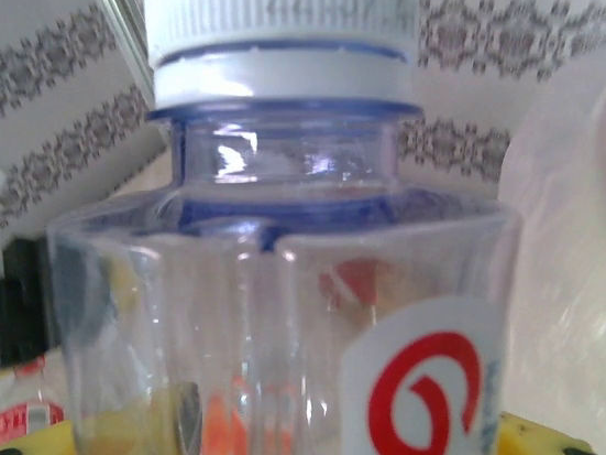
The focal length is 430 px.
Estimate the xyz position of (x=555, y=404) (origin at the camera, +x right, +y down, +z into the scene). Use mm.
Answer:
(84, 59, 144)

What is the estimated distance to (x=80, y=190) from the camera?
2.359 ft

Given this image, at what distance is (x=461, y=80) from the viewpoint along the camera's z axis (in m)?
0.459

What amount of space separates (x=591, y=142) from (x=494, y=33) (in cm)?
30.7

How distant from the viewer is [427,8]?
1.410 ft

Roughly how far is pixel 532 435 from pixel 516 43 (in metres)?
0.424

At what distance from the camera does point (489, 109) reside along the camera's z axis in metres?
0.462

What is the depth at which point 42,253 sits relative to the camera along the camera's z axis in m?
0.214

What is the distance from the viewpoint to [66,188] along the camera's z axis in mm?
699

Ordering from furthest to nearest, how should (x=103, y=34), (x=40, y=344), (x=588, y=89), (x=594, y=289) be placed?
(x=103, y=34) > (x=40, y=344) > (x=588, y=89) > (x=594, y=289)

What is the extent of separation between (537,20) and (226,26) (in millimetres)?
421

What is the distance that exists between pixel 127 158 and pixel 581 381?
0.779 m

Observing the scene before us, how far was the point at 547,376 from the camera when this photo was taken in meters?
0.145

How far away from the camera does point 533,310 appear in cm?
14.5

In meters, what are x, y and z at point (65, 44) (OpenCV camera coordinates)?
(-0.353, -0.271, 0.633)

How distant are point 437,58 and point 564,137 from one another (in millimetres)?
335

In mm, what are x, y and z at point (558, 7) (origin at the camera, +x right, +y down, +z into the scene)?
(213, -184, 369)

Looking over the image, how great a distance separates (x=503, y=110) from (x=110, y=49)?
1.949ft

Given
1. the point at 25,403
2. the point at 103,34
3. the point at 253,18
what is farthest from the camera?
the point at 103,34

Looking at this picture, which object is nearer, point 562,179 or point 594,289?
point 594,289

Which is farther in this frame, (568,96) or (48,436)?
(568,96)

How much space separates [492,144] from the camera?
1.603 ft

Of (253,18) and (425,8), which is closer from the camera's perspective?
(253,18)
